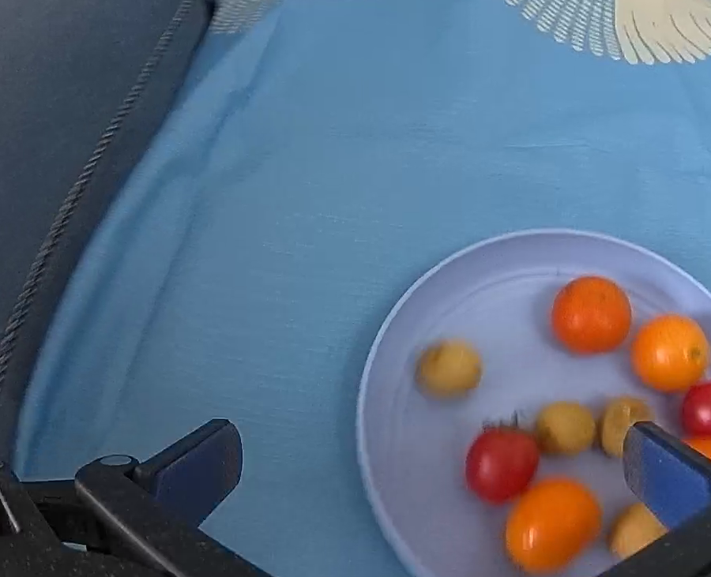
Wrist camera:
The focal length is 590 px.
| camera-to-pixel [498, 90] distance (centimeters) | 36 |
| camera depth of pixel [681, 511] (centimeters) | 10 |
| pixel [617, 117] to pixel [640, 369] depth separation (centimeters) | 10 |
